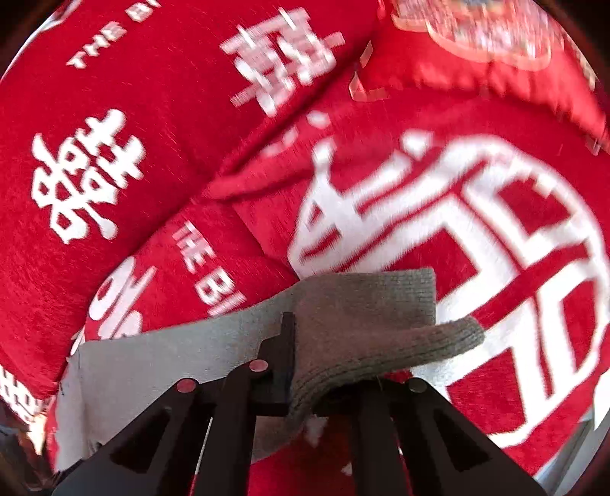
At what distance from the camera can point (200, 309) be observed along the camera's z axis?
19.3 cm

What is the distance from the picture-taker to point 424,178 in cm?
14.4

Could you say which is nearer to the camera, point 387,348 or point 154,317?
point 387,348

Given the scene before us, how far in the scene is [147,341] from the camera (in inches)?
7.34

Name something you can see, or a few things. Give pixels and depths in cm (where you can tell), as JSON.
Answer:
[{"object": "red cushion", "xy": [496, 50]}, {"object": "red sofa cover", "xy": [496, 237], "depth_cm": 10.4}]

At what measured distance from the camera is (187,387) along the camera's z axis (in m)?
0.068

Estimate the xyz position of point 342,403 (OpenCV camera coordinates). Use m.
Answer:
(0.015, 0.051, 0.072)

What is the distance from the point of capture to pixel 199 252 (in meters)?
0.242

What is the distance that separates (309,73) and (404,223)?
27.4cm

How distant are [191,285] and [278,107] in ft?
0.864

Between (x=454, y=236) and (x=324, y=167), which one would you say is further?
(x=324, y=167)

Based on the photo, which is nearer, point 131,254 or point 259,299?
point 259,299

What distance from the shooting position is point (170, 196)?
290mm

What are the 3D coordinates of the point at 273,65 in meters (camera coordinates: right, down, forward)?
(-0.037, -0.271, 0.243)

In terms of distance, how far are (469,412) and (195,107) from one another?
1.323ft

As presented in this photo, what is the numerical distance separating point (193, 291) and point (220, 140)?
0.212 metres

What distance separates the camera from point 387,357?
0.072 meters

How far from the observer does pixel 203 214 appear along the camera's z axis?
29.5 centimetres
